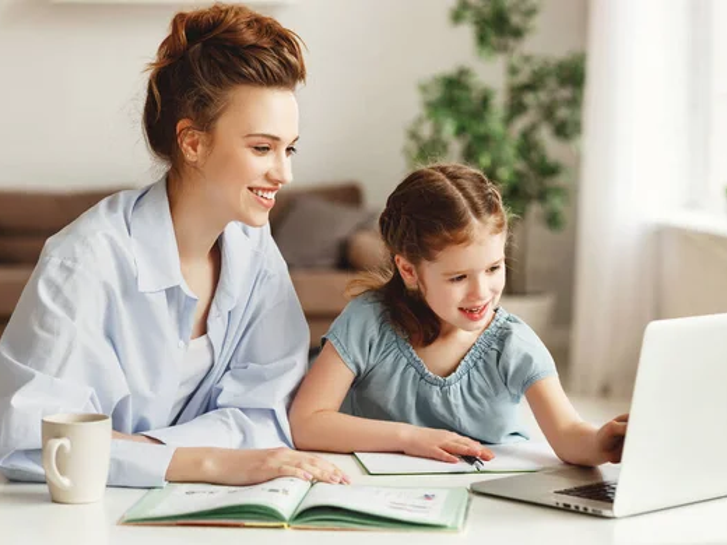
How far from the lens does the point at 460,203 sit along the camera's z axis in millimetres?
1628

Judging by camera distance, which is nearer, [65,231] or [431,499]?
[431,499]

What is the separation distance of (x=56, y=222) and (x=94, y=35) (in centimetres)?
100

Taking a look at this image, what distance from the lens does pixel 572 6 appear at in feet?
19.3

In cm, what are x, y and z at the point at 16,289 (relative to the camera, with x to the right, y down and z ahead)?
(-141, 7, 488)

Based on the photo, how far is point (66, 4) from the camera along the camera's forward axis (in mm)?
5788

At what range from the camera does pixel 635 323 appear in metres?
4.73

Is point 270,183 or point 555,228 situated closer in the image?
point 270,183

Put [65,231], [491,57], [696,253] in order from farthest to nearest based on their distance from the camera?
1. [491,57]
2. [696,253]
3. [65,231]

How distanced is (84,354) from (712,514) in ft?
2.36

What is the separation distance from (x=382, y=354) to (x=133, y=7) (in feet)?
14.8

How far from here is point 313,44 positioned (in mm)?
5845

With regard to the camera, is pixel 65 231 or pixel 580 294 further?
pixel 580 294

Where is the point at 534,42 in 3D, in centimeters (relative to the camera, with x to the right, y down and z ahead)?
(84, -113, 586)

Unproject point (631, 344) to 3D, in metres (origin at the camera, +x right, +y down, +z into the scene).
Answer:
(1.07, 0.29, 4.74)

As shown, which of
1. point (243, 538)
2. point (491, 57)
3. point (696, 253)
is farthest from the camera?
point (491, 57)

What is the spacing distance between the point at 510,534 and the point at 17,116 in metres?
5.15

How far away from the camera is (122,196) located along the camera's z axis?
5.07ft

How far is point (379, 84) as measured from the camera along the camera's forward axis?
589 centimetres

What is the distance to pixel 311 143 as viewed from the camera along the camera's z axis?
590 cm

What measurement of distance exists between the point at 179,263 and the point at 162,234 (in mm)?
53

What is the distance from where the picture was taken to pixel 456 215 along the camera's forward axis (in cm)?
161

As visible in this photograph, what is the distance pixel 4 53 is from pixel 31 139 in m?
0.43
